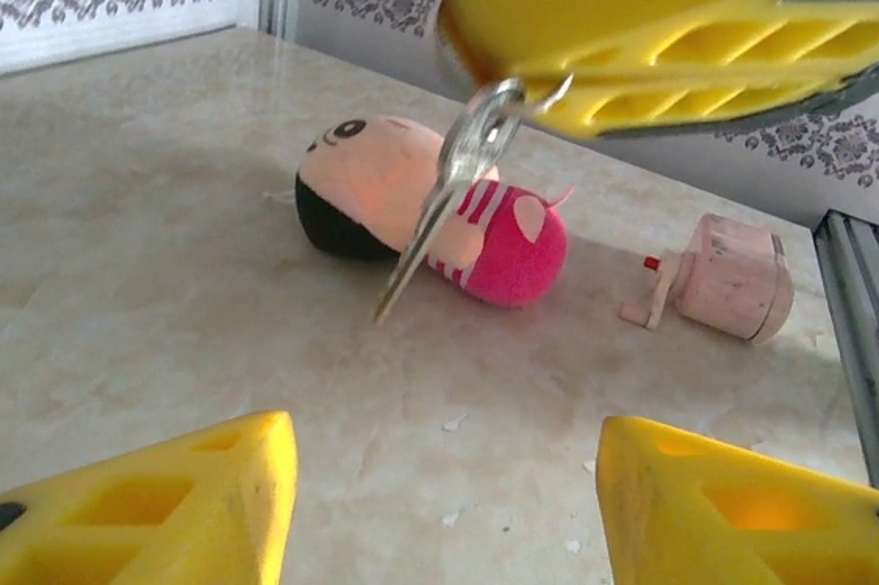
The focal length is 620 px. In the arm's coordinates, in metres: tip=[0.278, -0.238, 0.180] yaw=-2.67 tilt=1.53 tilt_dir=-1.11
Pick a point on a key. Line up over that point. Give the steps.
Key: at (480, 133)
Where the gripper would land: below the picture
Offset right in the picture: about -0.005 m
Offset up in the picture: about 0.012 m
Picture right, in the arm's axes = (cos(yaw), sin(yaw)) = (cos(-2.67), sin(-2.67)) = (-0.891, -0.454)
Picture up, in the arm's axes = (-sin(yaw), cos(yaw)) = (0.454, -0.891)
Move = offset right * picture right + offset up * picture up = -0.005 * (-0.891, -0.454) + 0.012 * (0.454, -0.891) = (0.010, -0.008) m
New position = tip + move = (0.278, -0.238) + (0.010, -0.008) = (0.288, -0.246) m
Distance to move = sqrt(0.010^2 + (-0.008)^2) = 0.013 m
Lined up before the move (within 0.02 m)? 0.013 < 0.02, so yes
